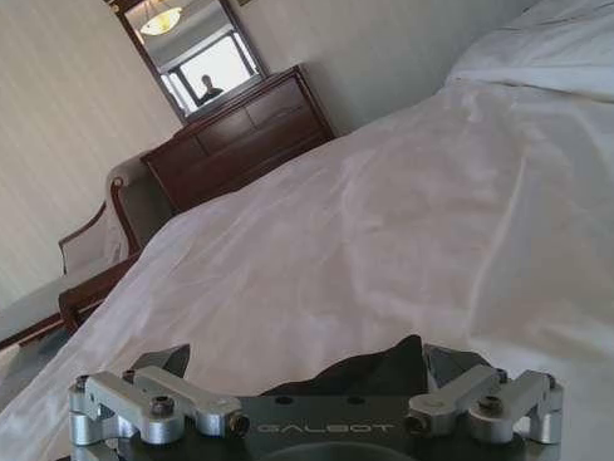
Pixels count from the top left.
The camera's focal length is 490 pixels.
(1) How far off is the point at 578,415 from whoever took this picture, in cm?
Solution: About 27.5 centimetres
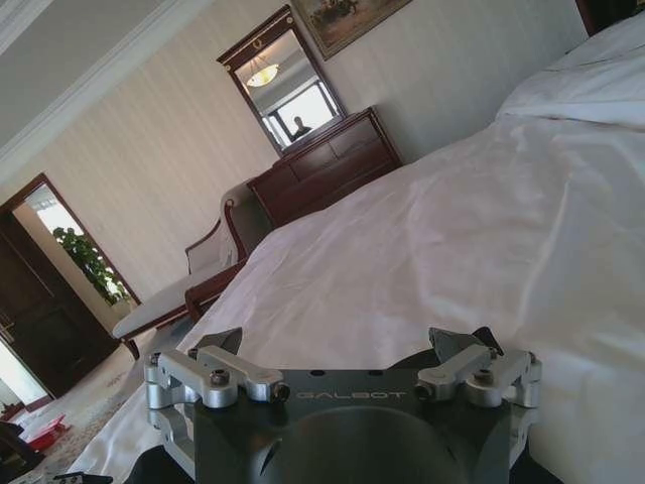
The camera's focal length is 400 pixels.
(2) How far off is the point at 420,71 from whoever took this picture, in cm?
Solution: About 314.3 centimetres
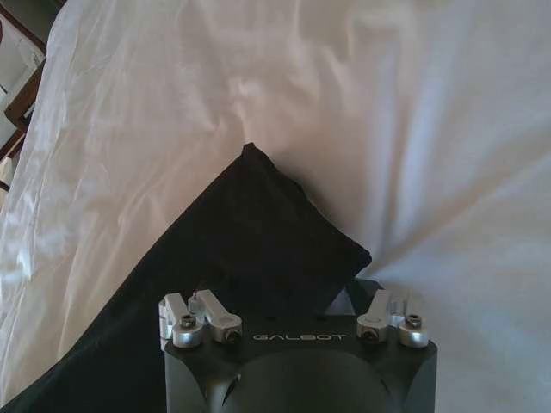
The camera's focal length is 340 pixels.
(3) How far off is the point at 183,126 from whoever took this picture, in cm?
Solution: About 40.8 centimetres
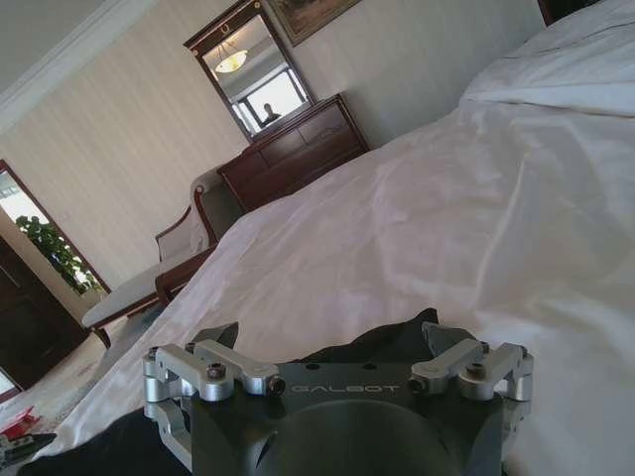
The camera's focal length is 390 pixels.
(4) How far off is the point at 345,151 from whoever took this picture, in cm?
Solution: About 300.0 centimetres
